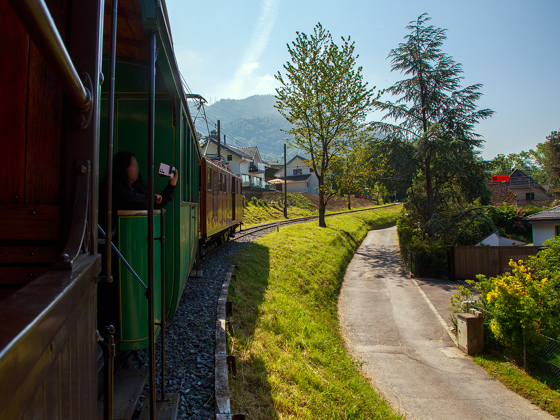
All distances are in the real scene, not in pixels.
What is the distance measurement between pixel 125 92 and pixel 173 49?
1.12 meters

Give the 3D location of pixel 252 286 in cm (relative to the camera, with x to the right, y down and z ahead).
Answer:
(-64, 179, 799)

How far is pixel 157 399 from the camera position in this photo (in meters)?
2.83

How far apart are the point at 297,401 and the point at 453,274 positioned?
1284 cm

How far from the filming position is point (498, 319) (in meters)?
8.03

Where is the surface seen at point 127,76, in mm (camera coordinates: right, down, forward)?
(-1462, -1276, 3250)

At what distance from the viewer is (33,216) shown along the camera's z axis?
1.37m

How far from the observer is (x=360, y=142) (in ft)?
74.0

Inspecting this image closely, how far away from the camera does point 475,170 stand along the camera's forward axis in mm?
17794

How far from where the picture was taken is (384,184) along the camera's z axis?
2083cm

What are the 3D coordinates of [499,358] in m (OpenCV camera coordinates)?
(5.19, 3.52, 8.16)

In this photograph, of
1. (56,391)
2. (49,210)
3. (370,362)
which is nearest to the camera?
(56,391)

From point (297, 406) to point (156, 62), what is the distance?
12.9ft

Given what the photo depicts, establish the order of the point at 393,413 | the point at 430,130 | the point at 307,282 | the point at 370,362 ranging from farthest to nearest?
1. the point at 430,130
2. the point at 307,282
3. the point at 370,362
4. the point at 393,413

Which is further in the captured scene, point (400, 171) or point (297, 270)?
point (400, 171)

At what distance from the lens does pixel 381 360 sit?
25.3ft

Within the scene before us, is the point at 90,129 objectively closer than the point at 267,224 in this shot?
Yes

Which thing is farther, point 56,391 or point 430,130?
point 430,130

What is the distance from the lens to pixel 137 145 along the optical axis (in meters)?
3.48

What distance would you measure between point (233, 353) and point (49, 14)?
446 centimetres

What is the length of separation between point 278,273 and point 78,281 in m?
9.00

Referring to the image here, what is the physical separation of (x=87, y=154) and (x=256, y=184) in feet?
132

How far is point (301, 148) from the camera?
2243 centimetres
